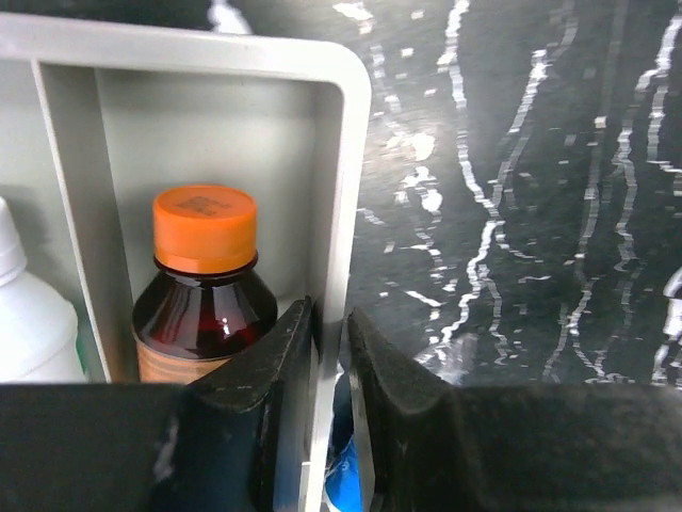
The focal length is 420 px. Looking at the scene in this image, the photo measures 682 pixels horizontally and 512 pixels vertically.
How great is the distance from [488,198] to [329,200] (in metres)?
0.075

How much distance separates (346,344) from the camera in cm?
18.4

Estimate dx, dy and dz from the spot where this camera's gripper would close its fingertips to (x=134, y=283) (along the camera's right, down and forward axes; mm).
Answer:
(-71, -10, 3)

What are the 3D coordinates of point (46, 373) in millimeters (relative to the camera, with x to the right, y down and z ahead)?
(-94, 37, 135)

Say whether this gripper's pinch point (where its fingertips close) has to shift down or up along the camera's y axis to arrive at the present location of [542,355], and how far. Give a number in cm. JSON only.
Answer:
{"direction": "down", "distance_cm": 3.1}

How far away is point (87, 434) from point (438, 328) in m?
0.172

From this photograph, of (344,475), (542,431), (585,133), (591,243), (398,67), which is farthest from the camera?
(344,475)

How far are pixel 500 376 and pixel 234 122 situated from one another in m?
0.177

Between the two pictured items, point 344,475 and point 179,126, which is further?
point 344,475

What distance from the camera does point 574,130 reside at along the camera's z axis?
153 mm

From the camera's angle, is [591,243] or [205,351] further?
[591,243]

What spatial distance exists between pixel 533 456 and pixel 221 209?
105 mm

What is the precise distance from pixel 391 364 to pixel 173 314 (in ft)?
0.222

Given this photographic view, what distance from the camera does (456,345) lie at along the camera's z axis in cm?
19.7

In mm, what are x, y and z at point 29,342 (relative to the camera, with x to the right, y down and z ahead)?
(-95, 26, 129)

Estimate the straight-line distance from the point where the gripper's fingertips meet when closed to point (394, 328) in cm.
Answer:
4.7

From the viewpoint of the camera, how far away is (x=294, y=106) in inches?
5.12

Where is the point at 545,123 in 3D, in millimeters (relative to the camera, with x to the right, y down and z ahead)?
(76, -49, 150)

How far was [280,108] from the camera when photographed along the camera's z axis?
13.0 centimetres

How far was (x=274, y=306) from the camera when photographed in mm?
142

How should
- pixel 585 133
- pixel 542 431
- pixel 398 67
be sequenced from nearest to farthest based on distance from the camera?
1. pixel 542 431
2. pixel 398 67
3. pixel 585 133

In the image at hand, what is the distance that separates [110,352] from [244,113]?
0.091 metres

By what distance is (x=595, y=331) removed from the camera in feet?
0.692

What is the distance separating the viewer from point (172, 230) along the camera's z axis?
113 millimetres

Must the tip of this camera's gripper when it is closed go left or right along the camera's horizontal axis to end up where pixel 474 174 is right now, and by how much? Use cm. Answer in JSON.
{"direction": "right", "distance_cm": 5.4}

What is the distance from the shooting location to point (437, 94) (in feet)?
0.451

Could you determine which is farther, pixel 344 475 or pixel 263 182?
pixel 344 475
